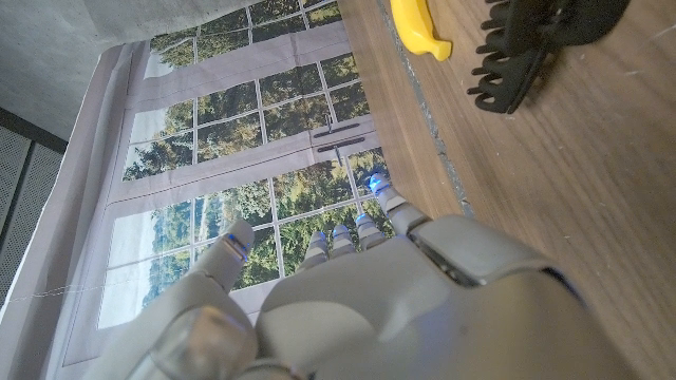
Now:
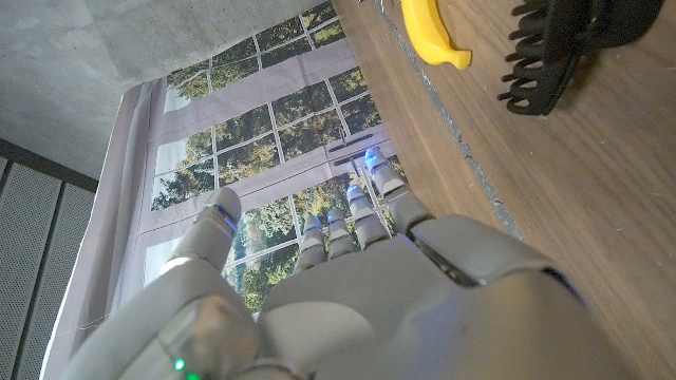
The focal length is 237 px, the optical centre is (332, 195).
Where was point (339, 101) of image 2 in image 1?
[329, 86]
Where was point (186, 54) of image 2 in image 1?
[173, 18]
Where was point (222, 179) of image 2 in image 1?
[201, 155]
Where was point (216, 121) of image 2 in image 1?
[199, 94]
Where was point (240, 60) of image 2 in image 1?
[230, 31]
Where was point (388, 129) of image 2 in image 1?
[374, 120]
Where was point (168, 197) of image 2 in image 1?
[142, 168]
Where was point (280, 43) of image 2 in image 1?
[274, 19]
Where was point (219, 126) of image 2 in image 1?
[202, 98]
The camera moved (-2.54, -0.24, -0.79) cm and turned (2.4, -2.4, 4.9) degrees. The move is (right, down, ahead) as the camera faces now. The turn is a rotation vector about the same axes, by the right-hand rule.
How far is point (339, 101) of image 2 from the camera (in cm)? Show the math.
In image 1: (329, 86)
Lens distortion: small, but non-square pixels can throw off triangulation
Estimated depth ≈ 70.9 cm
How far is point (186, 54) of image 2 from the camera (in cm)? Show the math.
In image 1: (173, 18)
Lens distortion: small, but non-square pixels can throw off triangulation
Estimated depth ≈ 95.5 cm
